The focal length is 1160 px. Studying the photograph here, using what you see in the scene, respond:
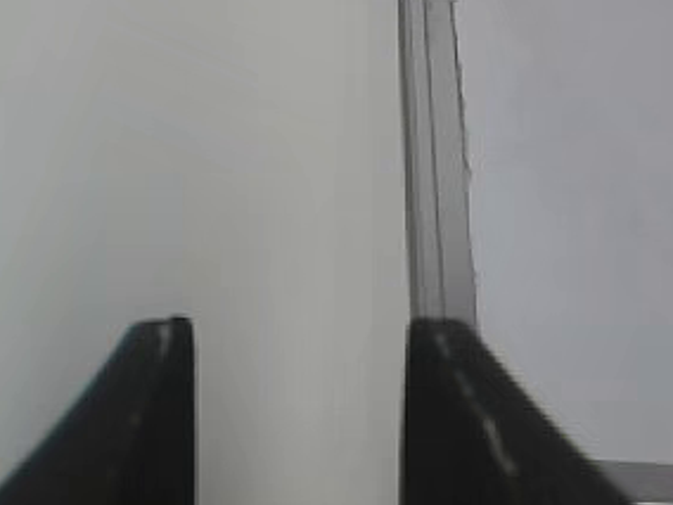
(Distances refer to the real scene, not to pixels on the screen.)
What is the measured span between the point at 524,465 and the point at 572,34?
377 mm

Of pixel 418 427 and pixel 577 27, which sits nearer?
pixel 418 427

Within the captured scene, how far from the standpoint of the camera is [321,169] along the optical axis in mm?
413

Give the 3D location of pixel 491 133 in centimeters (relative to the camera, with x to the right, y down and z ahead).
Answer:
(5.6, -4.3, 42.3)

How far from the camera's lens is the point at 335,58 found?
1.437 feet

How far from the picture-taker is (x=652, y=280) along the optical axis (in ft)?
1.304

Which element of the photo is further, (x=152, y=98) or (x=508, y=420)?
(x=152, y=98)

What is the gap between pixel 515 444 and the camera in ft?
0.311

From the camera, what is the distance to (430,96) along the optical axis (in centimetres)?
43.0

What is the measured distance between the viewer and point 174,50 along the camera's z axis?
0.436 m

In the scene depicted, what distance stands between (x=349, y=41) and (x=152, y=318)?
13.6 cm

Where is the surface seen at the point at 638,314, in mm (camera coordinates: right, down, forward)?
(97, 19, 391)

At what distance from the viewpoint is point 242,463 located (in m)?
0.362

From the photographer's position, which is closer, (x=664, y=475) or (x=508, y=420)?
(x=508, y=420)

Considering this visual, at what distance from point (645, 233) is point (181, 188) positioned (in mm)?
159

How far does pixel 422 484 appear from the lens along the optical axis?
4.34 inches

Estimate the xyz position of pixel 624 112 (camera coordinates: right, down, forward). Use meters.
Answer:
(0.105, -0.051, 0.430)

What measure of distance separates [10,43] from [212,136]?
0.089 metres

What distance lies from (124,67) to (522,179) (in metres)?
0.152

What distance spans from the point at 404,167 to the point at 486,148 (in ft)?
0.101

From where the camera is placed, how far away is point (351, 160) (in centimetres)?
41.6
